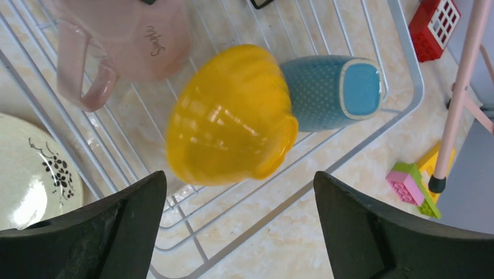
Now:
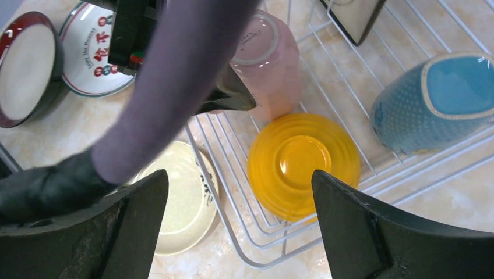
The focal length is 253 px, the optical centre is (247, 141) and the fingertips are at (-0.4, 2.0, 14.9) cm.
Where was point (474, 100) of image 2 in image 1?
[366, 103]
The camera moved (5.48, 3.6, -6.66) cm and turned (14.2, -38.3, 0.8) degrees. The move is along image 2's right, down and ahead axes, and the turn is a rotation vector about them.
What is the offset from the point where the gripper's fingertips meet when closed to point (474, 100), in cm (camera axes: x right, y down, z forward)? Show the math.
In image 1: (366, 103)
Lens distortion: small
Corrected for the turn = (366, 103) rotated by (-14.2, 38.3, -0.8) degrees = (747, 158)
Shift in x = 747 - 474 = 273 px
Pixels from centre = 747 - 247 = 500 px
Depth = (focal length * move right - pixels from centre * move ahead) / shift = (253 * 5.48 - 500 * (-6.66)) / 273 = (1386.44 - (-3330)) / 273 = 4716.44 / 273 = 17.3 cm
Right of the camera: about 15.8 cm
Down from the camera: about -2.9 cm
From the fingertips = (right, down, depth) - fingertips = (15.8, -2.9, 17.3) - (-0.4, 2.0, 14.9) = (16.2, -4.9, 2.4) cm
Between the fingers? no
